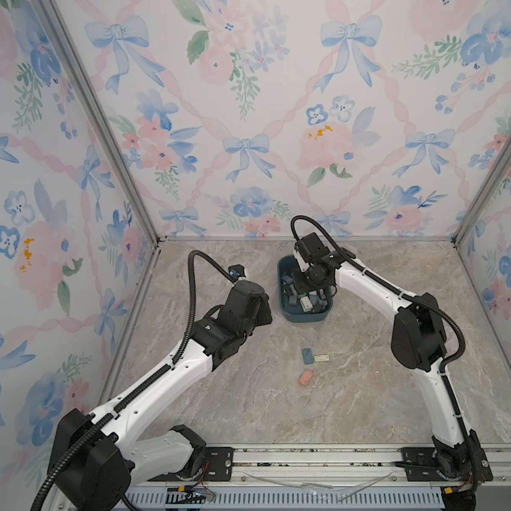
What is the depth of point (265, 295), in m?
0.611
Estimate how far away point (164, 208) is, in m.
1.152
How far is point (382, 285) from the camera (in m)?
0.640
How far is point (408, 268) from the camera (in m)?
1.141
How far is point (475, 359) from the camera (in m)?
0.925
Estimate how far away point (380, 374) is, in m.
0.897
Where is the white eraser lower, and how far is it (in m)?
(305, 304), 1.017 m
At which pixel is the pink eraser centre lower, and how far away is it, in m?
(305, 378), 0.881 m
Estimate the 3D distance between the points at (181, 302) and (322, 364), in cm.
49.5
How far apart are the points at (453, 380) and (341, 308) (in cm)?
37.2
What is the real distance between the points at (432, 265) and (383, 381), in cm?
49.8
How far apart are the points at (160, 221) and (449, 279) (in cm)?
106.6
